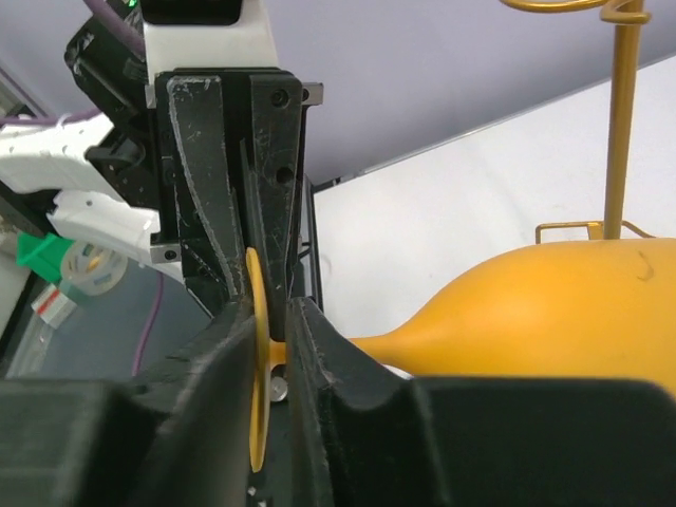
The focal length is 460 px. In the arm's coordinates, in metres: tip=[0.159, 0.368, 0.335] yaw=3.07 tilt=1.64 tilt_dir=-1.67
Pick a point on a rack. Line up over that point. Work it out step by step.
Rack: pixel (618, 127)
Spot straight below the gripper: below the picture
Offset right in the picture ≈ 0.164 m
Offset up in the picture ≈ 0.133 m
Picture right, in the arm's axes = (cos(yaw), sin(yaw)) = (cos(3.07), sin(3.07)) = (-0.997, 0.072)
Picture up, in the arm's axes = (-sin(yaw), cos(yaw)) = (-0.072, -0.997)
Move = offset right × picture right + offset up × picture up = 0.164 × (-0.997, 0.072) + 0.133 × (-0.072, -0.997) = (-0.173, -0.121) m
New position = tip + move = (0.159, 0.368) + (-0.173, -0.121) = (-0.014, 0.247) m
Length of the move = √((-0.173)² + (-0.121)²) = 0.211 m
Already lined up (within 0.02 m)? 0.211 ≥ 0.02, so no
